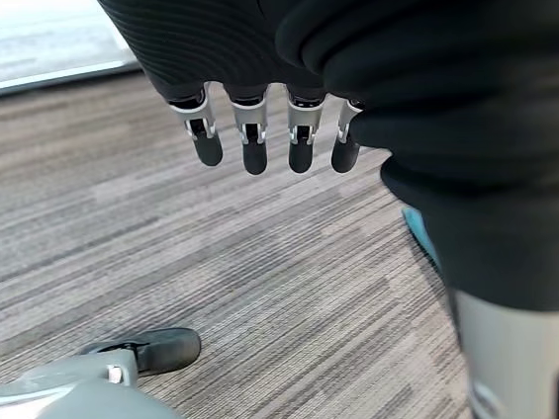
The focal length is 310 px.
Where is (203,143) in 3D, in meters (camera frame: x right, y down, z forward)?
(-0.040, -0.035, 0.169)

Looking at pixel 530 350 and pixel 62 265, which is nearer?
pixel 530 350

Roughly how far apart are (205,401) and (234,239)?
0.281m

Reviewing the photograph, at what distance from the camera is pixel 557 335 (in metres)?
0.066

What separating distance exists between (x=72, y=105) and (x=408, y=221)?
29.48 inches

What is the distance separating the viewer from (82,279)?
0.531 metres

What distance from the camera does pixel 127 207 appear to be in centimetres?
58.4

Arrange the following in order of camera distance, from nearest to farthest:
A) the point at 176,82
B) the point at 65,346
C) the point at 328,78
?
the point at 328,78
the point at 176,82
the point at 65,346

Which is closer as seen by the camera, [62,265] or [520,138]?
[520,138]

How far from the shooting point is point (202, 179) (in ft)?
2.076

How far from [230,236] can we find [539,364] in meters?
0.564

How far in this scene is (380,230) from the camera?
0.708 meters

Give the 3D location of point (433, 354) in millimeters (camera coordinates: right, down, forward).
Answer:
(335, 315, 651)

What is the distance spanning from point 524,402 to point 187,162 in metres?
0.627

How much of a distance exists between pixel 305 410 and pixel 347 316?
0.186m

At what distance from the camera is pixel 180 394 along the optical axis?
1.670 ft

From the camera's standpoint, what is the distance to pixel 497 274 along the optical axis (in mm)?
60

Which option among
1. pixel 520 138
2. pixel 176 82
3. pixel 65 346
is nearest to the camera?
pixel 520 138

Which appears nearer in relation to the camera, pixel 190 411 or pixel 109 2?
pixel 109 2

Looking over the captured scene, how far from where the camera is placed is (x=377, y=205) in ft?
2.398

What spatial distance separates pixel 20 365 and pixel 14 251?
177 millimetres

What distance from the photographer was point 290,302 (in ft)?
1.967

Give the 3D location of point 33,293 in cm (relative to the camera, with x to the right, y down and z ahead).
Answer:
(-39.0, 13.5, 50.7)
